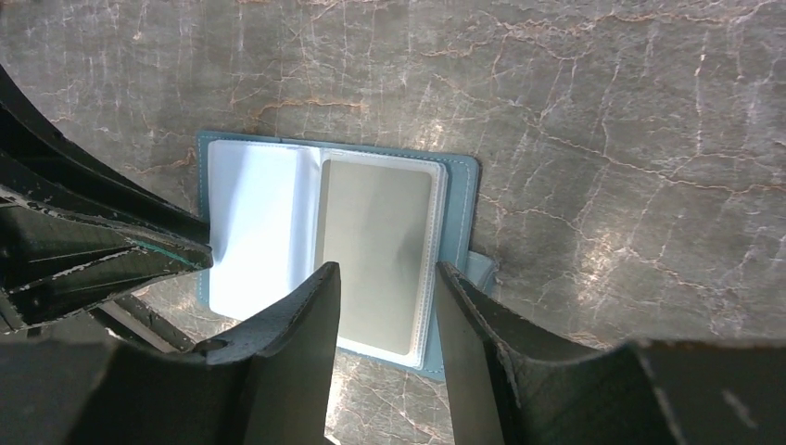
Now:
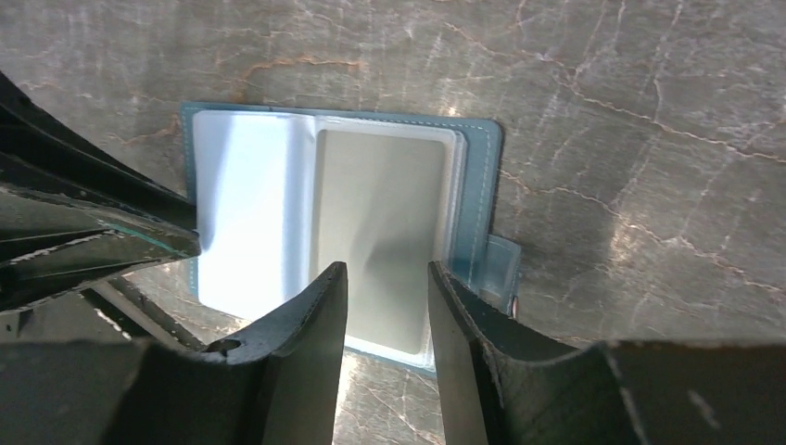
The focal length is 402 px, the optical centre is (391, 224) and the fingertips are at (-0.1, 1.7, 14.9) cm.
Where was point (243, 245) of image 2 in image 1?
[256, 263]
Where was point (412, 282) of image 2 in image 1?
[405, 289]
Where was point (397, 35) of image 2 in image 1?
[393, 83]
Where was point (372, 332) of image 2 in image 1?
[368, 335]
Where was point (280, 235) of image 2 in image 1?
[290, 253]
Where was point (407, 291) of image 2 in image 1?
[401, 300]
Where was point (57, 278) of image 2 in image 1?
[88, 292]
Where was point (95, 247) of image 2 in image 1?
[121, 262]
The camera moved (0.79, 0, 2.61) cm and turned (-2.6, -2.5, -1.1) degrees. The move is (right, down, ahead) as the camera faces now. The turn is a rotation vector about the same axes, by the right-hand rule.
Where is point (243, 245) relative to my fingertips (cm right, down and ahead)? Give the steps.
Same point in image 1: (256, 263)
Lens distortion: small
With the camera's turn undone = (256, 263) rotated by (2.6, 2.5, 1.1) degrees = (275, 242)
Shift in x = 275 − 243 = 32 px
Pixels from centre = 275 − 391 = -116 px
Depth = (focal length × move right − pixels from centre × move ahead) ÷ shift = (402 × 0.79 − (-116) × 2.61) ÷ 32 = (317.58 − (-302.76)) ÷ 32 = 620.34 ÷ 32 = 19.4 cm
Right of the camera = (x − centre x) × depth ÷ focal length = (243 − 391) × 19.4 ÷ 402 = -7.1 cm
Down from the camera = (y − centre y) × depth ÷ focal length = (245 − 224) × 19.4 ÷ 402 = 1.0 cm
From the fingertips = (right, down, depth) − fingertips = (-7.1, 1.0, 19.4) − (-0.1, 1.7, 14.9) = (-7.0, -0.7, 4.5) cm
Is that point where the fingertips would close? no
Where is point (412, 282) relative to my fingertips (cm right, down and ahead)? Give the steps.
Same point in image 1: (405, 289)
Lens distortion: small, but the shift is too small to rely on once the turn is undone
Depth ≈ 16.0 cm
Right of the camera = (x − centre x) × depth ÷ focal length = (412 − 391) × 16.0 ÷ 402 = 0.8 cm
Down from the camera = (y − centre y) × depth ÷ focal length = (282 − 224) × 16.0 ÷ 402 = 2.3 cm
From the fingertips = (right, down, depth) − fingertips = (0.8, 2.3, 16.0) − (-0.1, 1.7, 14.9) = (0.9, 0.6, 1.1) cm
Is that point where the fingertips would close? maybe
